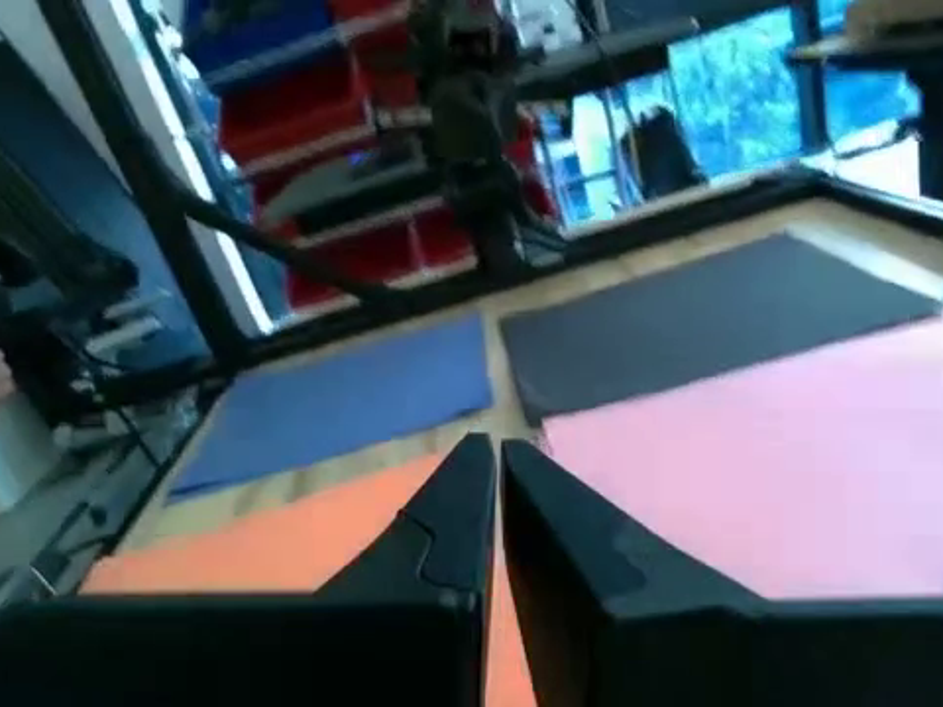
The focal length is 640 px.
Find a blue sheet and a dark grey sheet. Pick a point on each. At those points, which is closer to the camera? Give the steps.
Blue sheet: pixel (305, 413), depth ≈ 62.2 cm
Dark grey sheet: pixel (773, 301), depth ≈ 54.2 cm
Depths: 54.2 < 62.2
Answer: dark grey sheet
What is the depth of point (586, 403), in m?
0.483
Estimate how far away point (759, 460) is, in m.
0.372
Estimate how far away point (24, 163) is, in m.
2.107
